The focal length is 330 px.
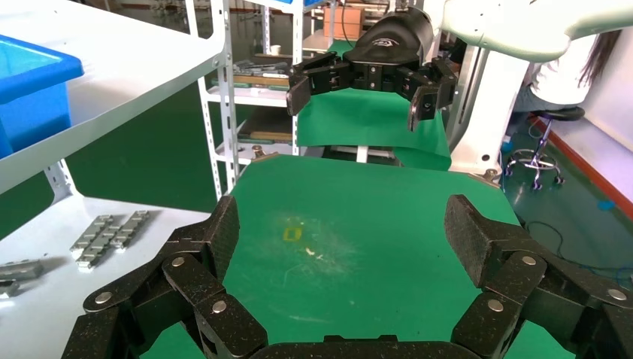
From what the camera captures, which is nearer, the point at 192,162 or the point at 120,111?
the point at 120,111

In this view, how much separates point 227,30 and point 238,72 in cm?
129.3

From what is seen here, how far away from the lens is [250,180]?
0.750 meters

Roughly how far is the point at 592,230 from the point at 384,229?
88.29 inches

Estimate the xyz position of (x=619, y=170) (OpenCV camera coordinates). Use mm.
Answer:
(2286, -67, 2433)

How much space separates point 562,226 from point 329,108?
1.778 meters

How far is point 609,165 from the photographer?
2.516 meters

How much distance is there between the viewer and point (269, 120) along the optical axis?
7.429ft

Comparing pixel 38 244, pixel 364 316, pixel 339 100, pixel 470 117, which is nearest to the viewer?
pixel 364 316

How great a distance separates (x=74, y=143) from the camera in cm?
31.1

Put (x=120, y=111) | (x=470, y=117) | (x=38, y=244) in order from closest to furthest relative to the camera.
(x=120, y=111), (x=38, y=244), (x=470, y=117)

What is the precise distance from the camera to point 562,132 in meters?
3.003

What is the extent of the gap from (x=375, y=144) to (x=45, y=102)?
140.0cm

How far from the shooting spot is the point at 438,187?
2.535ft

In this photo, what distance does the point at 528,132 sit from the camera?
324.7 centimetres

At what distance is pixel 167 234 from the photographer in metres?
0.761

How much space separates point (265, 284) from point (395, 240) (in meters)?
0.254

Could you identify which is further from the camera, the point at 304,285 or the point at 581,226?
the point at 581,226

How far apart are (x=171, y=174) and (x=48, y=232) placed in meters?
1.658

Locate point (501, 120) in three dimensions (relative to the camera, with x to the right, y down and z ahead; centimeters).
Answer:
(116.4, -37.3, 204.2)

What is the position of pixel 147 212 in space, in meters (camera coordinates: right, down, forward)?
(-0.419, 0.082, 0.810)

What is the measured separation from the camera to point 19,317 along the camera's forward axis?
1.865ft

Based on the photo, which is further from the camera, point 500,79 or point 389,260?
point 500,79
